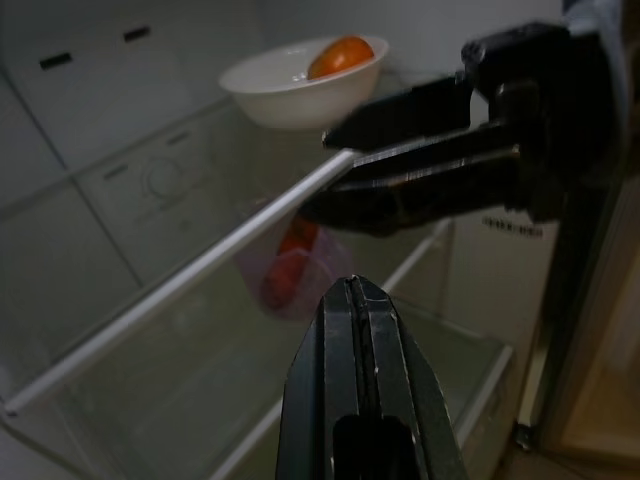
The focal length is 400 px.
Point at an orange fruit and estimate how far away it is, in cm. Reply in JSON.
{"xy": [340, 54], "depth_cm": 37.7}
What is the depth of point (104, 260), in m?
0.49
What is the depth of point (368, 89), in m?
0.38
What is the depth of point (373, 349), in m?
0.08
